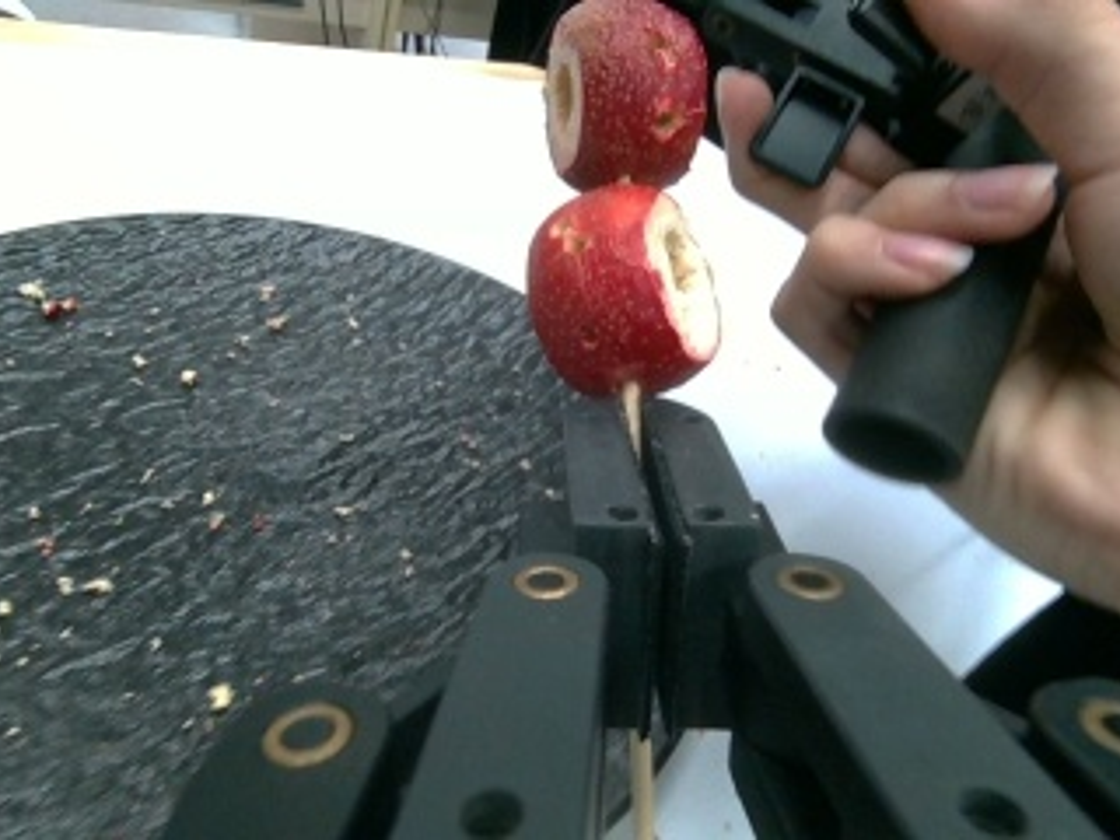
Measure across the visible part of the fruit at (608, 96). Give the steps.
Real span ~ 2.4 cm
Edges: (544, 96), (705, 96)
Apparent span = 705 - 544 = 161 px
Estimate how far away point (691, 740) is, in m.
0.171
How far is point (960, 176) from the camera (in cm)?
12.9
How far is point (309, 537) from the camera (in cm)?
17.2
